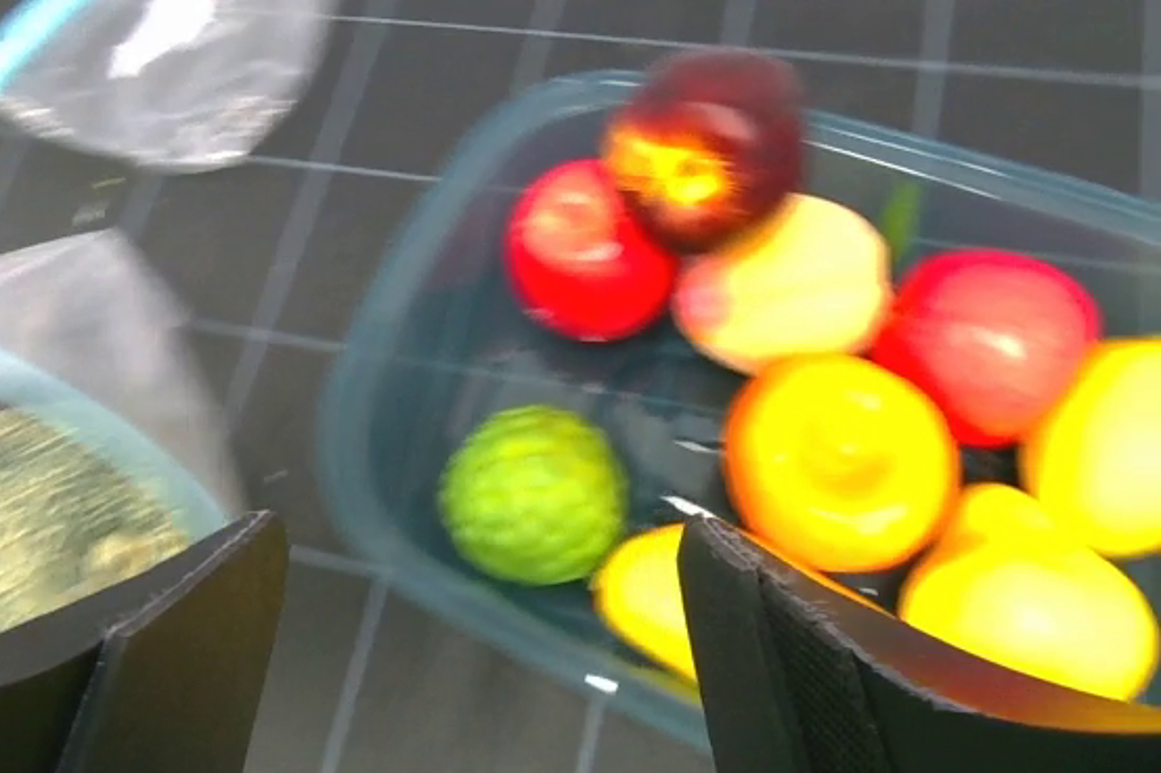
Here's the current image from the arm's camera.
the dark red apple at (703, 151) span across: 7 centimeters
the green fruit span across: 8 centimeters
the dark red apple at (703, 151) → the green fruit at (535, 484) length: 13 centimeters
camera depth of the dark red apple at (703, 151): 28 centimeters
